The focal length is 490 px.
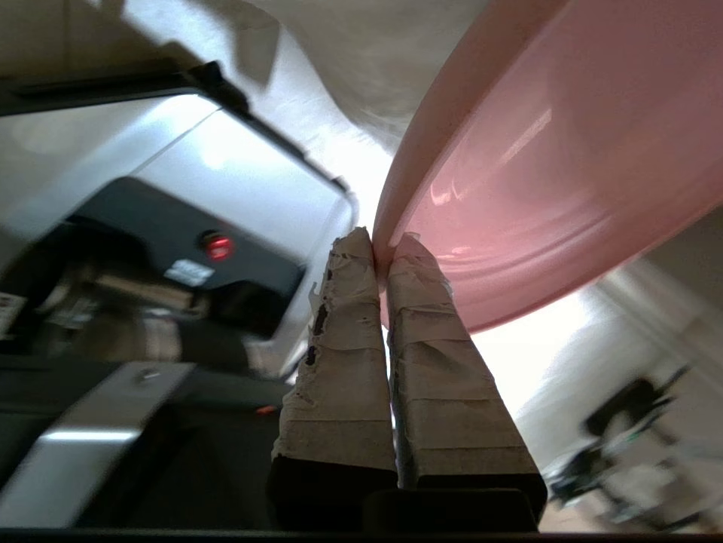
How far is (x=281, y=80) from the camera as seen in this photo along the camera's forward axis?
676mm

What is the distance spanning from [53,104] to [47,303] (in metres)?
0.222

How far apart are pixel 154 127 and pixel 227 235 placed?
137 millimetres

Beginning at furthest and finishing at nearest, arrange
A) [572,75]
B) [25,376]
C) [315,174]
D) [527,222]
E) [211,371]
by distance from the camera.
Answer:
[315,174] → [211,371] → [25,376] → [527,222] → [572,75]

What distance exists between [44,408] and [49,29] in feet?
1.497

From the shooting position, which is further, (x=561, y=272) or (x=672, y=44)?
(x=561, y=272)

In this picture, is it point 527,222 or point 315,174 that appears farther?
point 315,174

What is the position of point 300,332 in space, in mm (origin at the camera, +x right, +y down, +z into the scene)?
(-83, 82, 651)

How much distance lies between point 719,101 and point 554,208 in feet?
0.221

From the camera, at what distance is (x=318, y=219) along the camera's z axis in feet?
1.787

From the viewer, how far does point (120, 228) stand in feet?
1.411

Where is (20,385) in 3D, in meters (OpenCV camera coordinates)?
(-0.178, 0.059, 0.244)

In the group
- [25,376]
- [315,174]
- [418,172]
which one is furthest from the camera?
[315,174]

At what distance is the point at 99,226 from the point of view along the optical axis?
42.2 cm

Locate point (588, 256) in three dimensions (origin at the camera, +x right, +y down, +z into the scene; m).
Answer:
(0.098, -0.007, 0.215)

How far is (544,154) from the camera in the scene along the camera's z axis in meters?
0.177

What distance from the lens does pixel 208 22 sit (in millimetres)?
589

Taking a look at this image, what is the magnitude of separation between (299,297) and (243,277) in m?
0.089

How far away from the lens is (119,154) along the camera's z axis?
38.6 centimetres

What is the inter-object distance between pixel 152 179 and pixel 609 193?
354 mm

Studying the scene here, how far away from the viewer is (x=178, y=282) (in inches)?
20.66

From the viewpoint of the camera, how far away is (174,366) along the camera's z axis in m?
0.336
